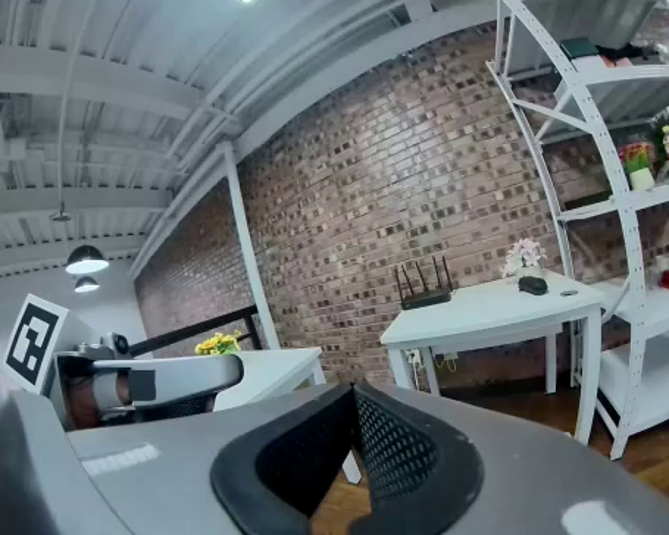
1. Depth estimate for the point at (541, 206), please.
0.871 m
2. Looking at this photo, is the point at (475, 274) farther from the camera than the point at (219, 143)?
no
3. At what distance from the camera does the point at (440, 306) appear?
0.958 m
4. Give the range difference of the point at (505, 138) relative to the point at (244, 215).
-0.921 m
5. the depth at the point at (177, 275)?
3.035 m
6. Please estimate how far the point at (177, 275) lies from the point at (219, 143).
2.177 m
